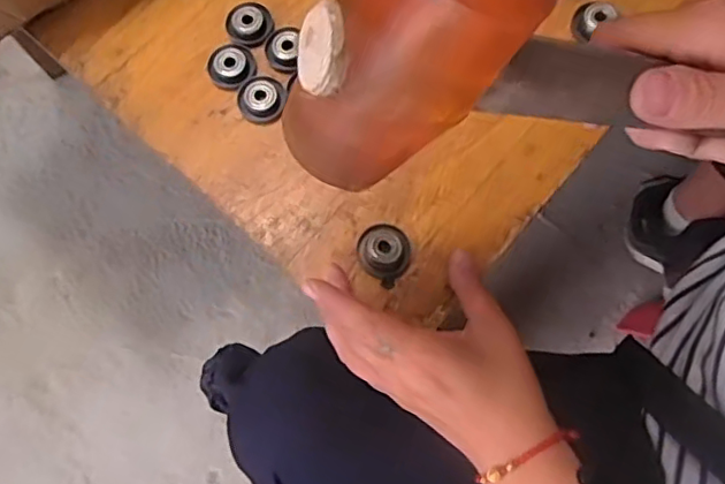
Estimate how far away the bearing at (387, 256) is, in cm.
40.7
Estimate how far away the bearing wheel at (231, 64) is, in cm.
45.3
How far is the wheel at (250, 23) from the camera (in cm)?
46.3
